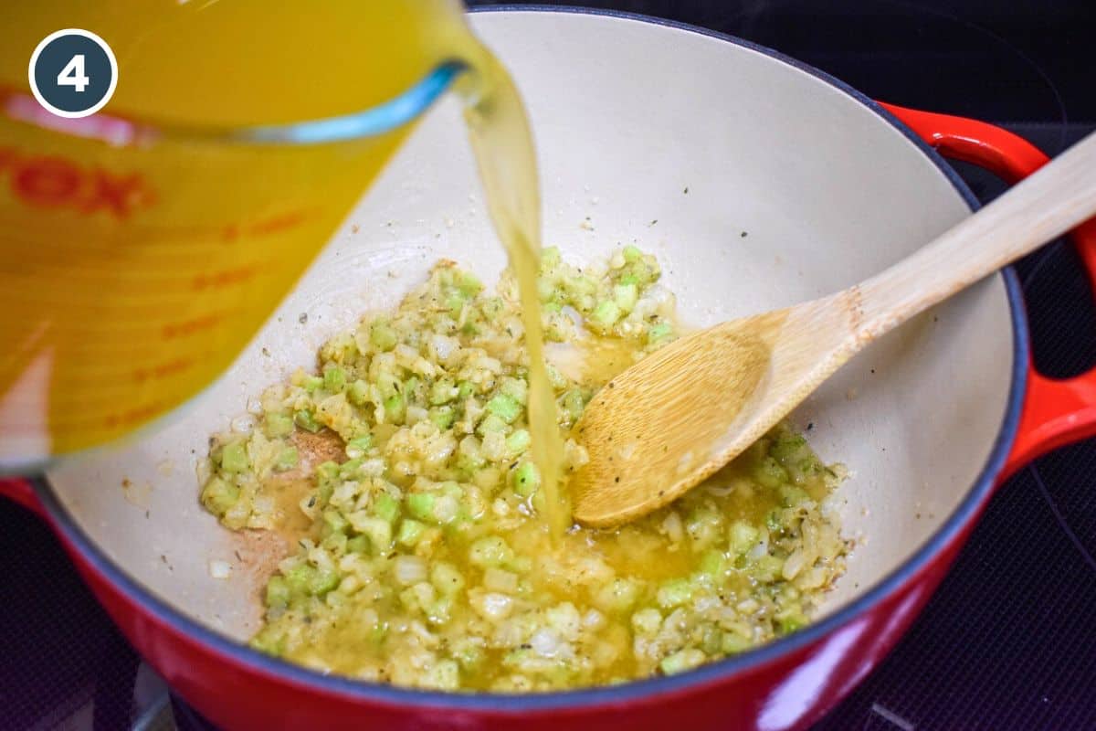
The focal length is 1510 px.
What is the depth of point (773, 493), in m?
0.44
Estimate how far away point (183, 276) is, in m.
0.32
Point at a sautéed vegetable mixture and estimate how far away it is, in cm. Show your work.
Pixel: (473, 510)
Edge pixels: (210, 461), (846, 549)
Apparent span = √((846 − 210)² + (549 − 461)²) = 642 px
Actual span ≈ 18.5 cm
Distance = focal length × actual span / apparent span = 1510 × 18.5 / 642 = 43.5 cm
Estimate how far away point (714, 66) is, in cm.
45.8
